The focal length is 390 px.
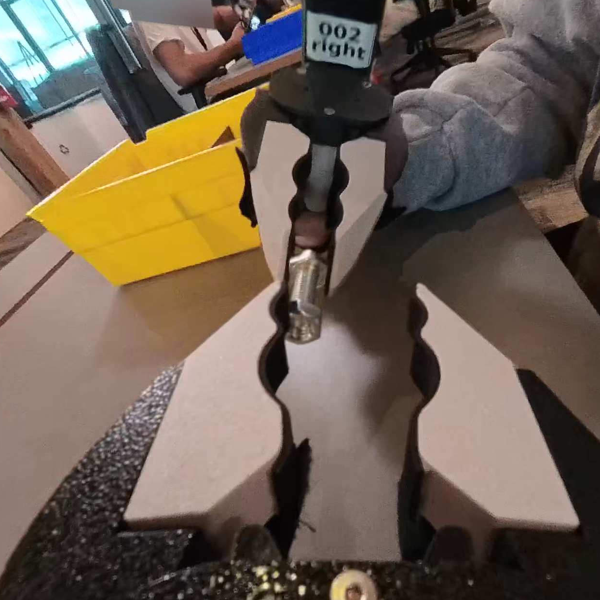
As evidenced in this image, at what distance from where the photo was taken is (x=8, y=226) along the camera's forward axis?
453.8 centimetres

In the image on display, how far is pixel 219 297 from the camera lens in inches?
14.28

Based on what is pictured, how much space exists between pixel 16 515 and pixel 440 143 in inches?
14.67

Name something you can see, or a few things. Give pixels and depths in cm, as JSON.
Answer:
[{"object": "nut", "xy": [303, 320], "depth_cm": 15.1}, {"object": "yellow bin", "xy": [157, 213], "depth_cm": 38.8}]

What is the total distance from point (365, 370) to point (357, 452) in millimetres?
52

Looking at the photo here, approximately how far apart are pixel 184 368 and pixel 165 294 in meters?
0.332

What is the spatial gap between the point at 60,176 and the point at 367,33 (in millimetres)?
3895

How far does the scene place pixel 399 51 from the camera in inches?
124.64

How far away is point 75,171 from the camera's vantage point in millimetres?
4482

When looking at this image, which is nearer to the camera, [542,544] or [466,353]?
[542,544]

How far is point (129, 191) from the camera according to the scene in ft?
1.228

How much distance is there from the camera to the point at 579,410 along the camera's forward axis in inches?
6.12

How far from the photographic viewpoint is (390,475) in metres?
0.171

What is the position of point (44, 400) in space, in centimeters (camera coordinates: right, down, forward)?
(-20.5, 8.4, 34.5)

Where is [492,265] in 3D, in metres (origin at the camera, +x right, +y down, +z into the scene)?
(0.132, -0.022, 0.250)

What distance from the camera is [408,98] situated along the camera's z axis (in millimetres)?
300
